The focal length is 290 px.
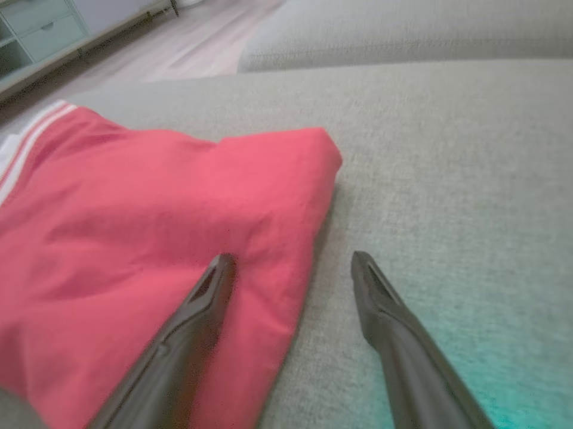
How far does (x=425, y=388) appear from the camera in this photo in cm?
5.8

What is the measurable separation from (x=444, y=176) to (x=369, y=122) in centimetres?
6.2

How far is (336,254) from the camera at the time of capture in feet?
0.38

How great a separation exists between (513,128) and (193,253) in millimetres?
162

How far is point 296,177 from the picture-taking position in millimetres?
112

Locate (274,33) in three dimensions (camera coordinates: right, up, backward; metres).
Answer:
(-0.018, 0.289, -0.489)

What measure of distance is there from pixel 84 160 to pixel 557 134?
0.754 feet

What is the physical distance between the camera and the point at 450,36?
0.38m

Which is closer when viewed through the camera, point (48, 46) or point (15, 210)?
point (15, 210)

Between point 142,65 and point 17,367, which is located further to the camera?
point 142,65

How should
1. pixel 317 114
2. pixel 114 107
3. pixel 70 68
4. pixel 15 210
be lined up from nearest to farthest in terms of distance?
pixel 15 210
pixel 317 114
pixel 114 107
pixel 70 68

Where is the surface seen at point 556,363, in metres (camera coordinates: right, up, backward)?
(0.074, -0.041, -0.075)

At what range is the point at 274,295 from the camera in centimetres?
9.2

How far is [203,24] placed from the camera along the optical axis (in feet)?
7.46

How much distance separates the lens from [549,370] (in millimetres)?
74

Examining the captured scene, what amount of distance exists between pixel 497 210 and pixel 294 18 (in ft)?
1.64

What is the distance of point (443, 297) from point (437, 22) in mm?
427

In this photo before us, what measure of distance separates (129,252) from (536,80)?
24.2 centimetres

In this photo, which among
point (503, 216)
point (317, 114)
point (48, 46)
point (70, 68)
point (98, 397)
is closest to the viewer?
point (98, 397)

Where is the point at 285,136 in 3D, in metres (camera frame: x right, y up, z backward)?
(-0.001, 0.034, -0.133)

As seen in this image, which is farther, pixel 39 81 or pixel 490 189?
pixel 39 81

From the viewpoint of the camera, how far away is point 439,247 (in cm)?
10.7

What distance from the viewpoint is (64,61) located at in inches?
76.71
